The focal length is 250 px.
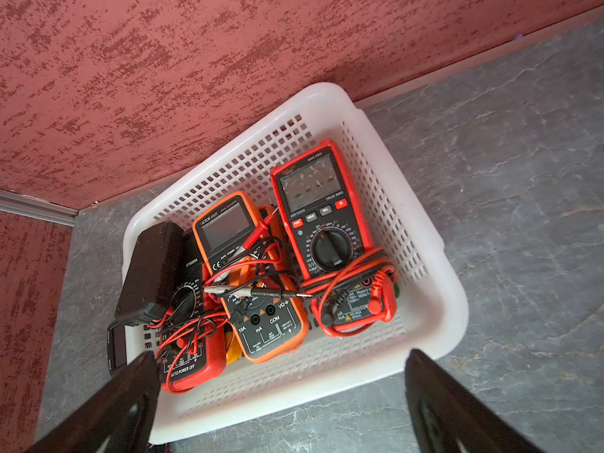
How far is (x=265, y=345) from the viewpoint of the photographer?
259mm

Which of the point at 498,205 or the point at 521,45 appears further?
the point at 521,45

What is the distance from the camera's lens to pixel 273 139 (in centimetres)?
30.9

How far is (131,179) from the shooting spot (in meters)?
0.535

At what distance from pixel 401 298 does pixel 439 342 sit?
0.095 metres

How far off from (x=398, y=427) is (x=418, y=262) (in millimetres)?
172

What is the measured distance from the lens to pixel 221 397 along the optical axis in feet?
0.875

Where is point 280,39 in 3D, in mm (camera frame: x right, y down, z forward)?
(-26, -204, 293)

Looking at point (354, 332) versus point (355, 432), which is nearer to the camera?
point (354, 332)

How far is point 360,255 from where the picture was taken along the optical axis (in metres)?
0.238

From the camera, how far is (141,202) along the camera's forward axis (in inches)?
20.25

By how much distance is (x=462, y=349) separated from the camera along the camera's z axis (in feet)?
0.889

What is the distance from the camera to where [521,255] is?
0.271 m

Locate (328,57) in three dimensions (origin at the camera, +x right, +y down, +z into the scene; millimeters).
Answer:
(31, -201, 325)

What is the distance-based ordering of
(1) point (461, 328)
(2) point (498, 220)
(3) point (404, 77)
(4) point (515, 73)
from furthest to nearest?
(3) point (404, 77) → (4) point (515, 73) → (2) point (498, 220) → (1) point (461, 328)

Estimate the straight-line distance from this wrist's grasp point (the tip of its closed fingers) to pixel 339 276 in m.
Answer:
0.134

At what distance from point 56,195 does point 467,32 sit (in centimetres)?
84.9

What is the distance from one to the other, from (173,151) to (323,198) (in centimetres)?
35.1

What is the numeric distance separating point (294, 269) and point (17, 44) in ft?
1.289

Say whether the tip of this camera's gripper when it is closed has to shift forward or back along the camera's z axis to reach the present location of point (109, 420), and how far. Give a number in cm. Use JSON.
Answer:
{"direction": "back", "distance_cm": 3.1}

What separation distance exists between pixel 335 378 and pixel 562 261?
23.3cm

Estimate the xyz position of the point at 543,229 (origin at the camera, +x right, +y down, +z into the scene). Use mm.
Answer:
(230, 2, 269)

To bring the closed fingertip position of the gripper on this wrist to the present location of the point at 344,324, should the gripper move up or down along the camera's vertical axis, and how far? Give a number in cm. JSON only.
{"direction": "down", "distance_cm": 3.2}

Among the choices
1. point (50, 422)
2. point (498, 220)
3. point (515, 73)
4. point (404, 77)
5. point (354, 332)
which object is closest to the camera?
point (354, 332)

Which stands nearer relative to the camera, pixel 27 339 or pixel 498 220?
pixel 498 220

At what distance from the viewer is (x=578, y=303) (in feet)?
0.821

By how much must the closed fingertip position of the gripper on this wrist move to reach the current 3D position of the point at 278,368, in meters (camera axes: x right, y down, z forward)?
(-0.018, 0.094, 0.180)
